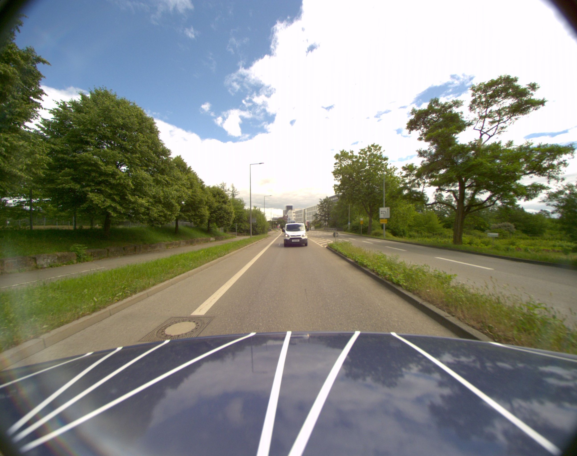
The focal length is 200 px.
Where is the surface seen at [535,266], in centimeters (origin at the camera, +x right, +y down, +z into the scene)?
(1046, 153, 860)

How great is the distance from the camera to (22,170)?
268 inches

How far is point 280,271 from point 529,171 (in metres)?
20.7

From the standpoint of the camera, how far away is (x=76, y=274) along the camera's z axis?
28.6 ft

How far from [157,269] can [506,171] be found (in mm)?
17453

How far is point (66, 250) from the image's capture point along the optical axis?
39.2 feet

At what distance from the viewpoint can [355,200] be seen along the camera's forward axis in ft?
125

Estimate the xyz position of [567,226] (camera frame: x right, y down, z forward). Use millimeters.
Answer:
(11598, -159, 8445)

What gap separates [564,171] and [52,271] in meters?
31.7

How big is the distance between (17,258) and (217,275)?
10.1 meters

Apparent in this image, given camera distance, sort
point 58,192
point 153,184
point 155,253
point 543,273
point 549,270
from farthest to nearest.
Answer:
point 155,253 → point 153,184 → point 58,192 → point 549,270 → point 543,273

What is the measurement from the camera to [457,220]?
1565cm

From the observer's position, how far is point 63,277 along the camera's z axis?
26.8ft

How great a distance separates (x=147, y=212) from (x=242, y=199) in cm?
4110

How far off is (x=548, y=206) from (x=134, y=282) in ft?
51.3

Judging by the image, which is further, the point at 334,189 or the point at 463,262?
the point at 334,189

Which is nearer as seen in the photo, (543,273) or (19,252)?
(543,273)

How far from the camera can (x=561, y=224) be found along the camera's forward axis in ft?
28.0

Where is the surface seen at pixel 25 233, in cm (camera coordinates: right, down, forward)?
(-1491, 19, 1142)

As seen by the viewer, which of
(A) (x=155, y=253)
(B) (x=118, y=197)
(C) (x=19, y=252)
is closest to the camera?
(C) (x=19, y=252)

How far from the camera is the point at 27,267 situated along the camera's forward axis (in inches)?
365

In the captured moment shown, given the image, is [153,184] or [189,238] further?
[189,238]

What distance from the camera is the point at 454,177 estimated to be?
480 inches
